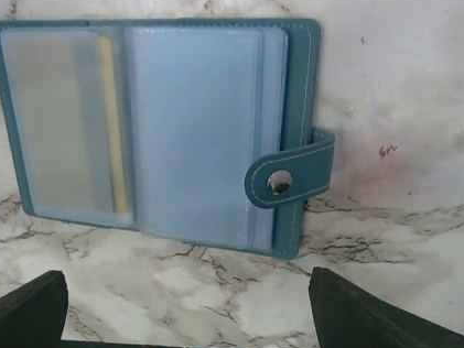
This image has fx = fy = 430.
Moving straight along its axis, the tool tip reaches the level of the card holder seen at x=149, y=127 after 80 mm.
Moving straight along its axis, the tool tip reaches the level of the metal snap seen at x=281, y=177 after 33 mm.
The left/right gap between the gripper fingers and the card holder seen at x=149, y=127 measures 19 mm to the left.
